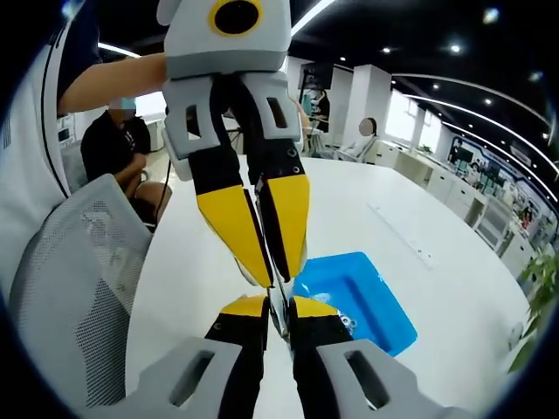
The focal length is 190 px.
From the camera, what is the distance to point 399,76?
9.199ft

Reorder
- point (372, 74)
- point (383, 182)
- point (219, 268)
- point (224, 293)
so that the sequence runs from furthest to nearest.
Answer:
1. point (372, 74)
2. point (383, 182)
3. point (219, 268)
4. point (224, 293)

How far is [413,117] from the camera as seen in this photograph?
389.4cm

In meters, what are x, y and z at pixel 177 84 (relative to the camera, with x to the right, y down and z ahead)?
(-0.063, -0.079, 0.079)

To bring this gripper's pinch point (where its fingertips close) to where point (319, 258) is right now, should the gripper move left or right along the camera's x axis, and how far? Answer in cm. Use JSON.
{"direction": "right", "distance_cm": 5.0}

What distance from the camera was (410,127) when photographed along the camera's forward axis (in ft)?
13.248

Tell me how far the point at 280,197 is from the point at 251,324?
6.0cm

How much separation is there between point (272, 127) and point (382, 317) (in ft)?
0.891

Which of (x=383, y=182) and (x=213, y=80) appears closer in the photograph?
(x=213, y=80)

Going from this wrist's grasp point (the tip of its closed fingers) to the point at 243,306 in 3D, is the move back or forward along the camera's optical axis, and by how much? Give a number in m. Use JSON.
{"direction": "back", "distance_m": 0.040}

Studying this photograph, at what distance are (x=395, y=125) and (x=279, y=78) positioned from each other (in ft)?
17.913

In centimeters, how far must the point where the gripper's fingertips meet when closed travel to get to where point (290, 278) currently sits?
5.3

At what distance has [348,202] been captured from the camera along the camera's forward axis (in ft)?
1.737

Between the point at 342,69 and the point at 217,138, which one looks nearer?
the point at 217,138

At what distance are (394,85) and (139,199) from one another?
18.815ft

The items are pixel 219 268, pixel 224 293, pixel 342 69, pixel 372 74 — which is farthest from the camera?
pixel 342 69

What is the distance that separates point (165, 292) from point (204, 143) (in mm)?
244

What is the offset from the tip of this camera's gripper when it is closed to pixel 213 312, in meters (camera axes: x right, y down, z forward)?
(-0.094, 0.070, 0.086)

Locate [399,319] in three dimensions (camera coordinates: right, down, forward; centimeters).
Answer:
(15.6, 13.9, 17.7)

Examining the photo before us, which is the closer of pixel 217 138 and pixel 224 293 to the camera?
pixel 217 138

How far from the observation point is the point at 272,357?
170mm

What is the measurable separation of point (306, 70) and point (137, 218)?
6.914 feet

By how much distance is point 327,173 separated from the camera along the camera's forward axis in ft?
2.410

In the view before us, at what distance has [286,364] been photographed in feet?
0.538

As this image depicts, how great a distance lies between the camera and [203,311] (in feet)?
0.685

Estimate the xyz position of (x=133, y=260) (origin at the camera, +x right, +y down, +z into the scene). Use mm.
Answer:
(-286, 91, 265)

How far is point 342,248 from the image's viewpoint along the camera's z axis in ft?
1.166
